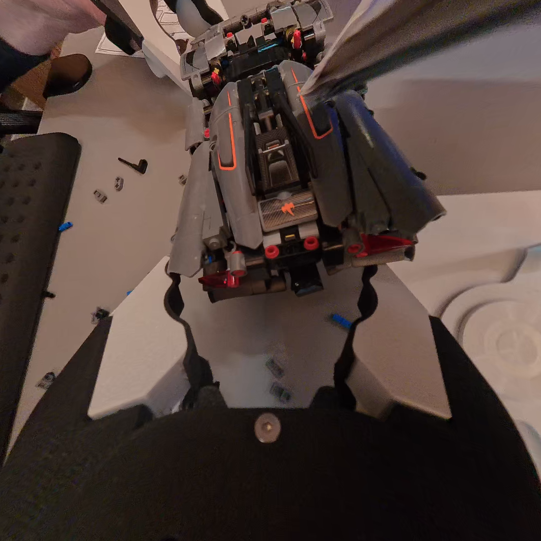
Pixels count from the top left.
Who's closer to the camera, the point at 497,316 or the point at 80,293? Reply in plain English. The point at 497,316 sits closer.
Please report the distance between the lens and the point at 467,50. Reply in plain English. Looks like 20.7 cm.
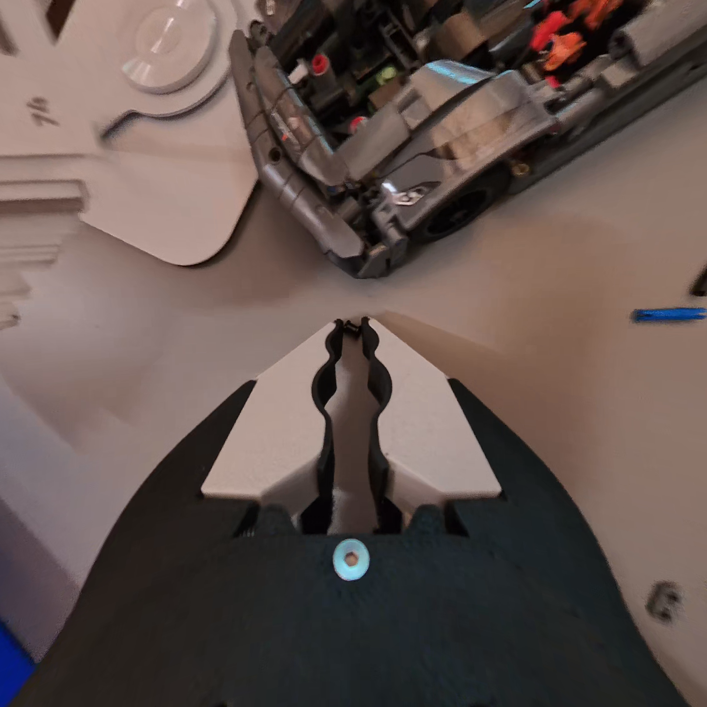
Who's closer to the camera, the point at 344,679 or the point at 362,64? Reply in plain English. The point at 344,679 sits closer.
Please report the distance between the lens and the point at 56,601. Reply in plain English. Looks like 17.2 cm.
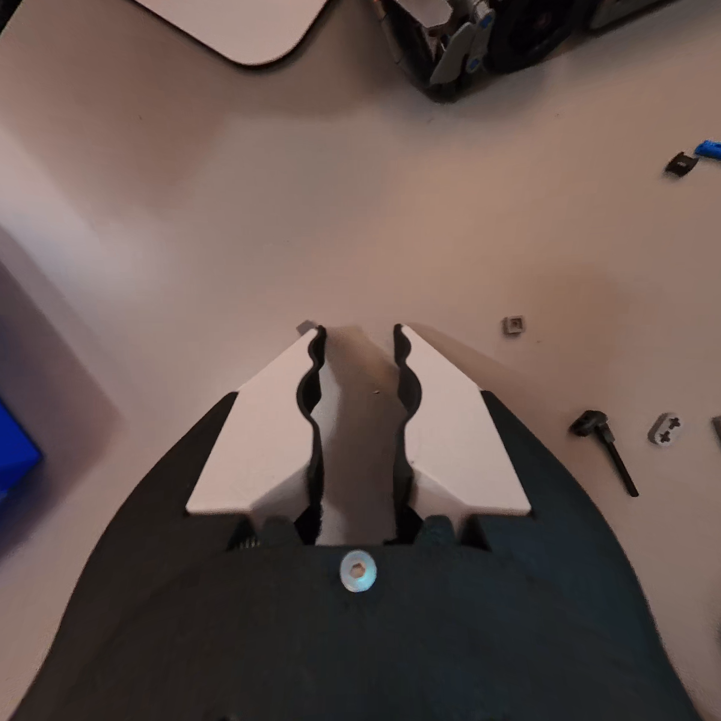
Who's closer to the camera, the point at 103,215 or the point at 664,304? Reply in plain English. The point at 664,304 sits closer.
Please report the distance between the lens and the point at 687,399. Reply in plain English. Looks like 13.7 cm.
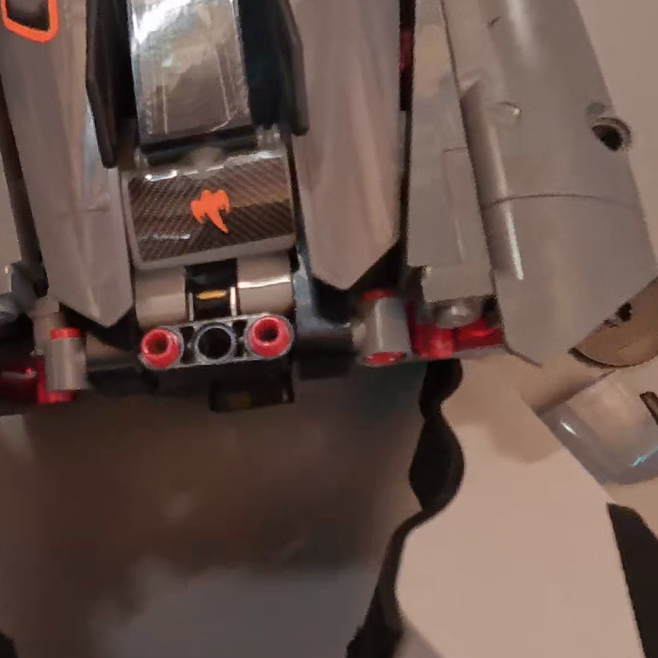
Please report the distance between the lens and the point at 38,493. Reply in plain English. Looks like 14.3 cm.
